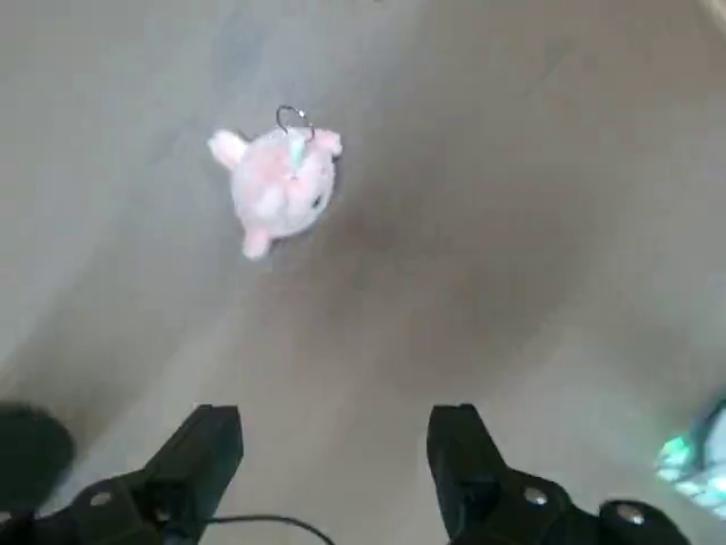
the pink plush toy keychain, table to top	3.6 in
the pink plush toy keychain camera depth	10.8 in
